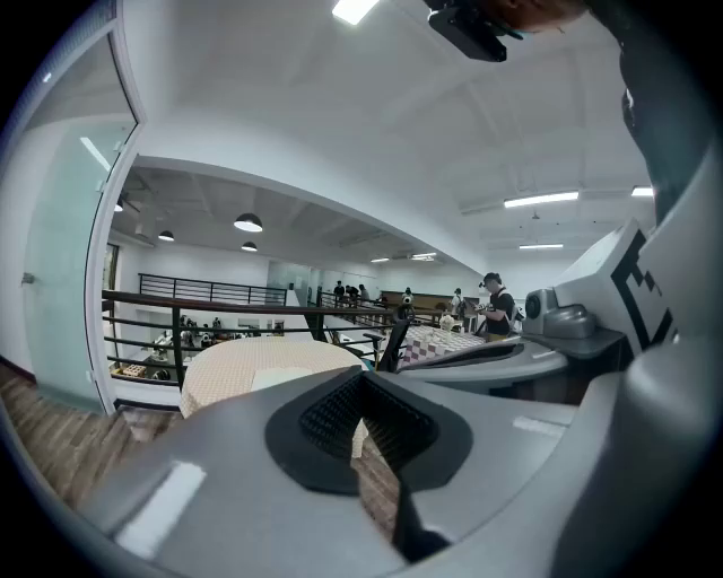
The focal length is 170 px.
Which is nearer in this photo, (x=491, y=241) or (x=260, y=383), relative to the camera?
(x=260, y=383)

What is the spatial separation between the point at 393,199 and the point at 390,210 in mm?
258

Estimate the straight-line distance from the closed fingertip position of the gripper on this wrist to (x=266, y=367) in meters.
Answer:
0.964

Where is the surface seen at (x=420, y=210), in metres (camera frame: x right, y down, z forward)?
(1.144, -1.440, 2.964)

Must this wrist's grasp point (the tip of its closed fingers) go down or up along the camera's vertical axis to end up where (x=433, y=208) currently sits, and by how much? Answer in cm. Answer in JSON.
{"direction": "up", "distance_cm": 172.0}

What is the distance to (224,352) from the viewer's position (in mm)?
861

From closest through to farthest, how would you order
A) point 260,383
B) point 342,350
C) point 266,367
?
1. point 260,383
2. point 266,367
3. point 342,350

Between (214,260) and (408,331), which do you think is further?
(214,260)

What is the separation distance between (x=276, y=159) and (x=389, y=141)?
1.946 meters

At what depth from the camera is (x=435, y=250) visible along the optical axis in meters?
3.326

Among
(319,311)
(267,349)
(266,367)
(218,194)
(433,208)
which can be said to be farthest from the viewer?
(218,194)

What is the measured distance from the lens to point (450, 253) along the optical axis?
3.611 meters

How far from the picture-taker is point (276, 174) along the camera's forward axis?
1447 millimetres

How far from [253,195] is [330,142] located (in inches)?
153.77

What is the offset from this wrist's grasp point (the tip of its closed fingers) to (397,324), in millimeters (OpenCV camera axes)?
(300, 267, 1277)

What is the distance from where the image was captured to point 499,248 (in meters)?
5.255

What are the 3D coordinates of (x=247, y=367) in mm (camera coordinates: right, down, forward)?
(-605, 438, 770)

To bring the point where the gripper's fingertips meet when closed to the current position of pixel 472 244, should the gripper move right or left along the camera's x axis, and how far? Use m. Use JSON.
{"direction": "right", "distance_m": 3.523}

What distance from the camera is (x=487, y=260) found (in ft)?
18.428

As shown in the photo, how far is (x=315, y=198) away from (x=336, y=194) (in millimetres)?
248

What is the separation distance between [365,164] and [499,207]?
3.731 meters

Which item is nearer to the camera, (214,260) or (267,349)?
(267,349)

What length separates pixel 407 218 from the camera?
2.674 m

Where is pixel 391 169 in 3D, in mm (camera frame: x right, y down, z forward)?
(520, -1950, 2493)

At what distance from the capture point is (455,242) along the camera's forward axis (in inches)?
152.62

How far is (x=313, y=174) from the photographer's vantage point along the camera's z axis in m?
1.695

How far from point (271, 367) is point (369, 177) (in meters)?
2.514
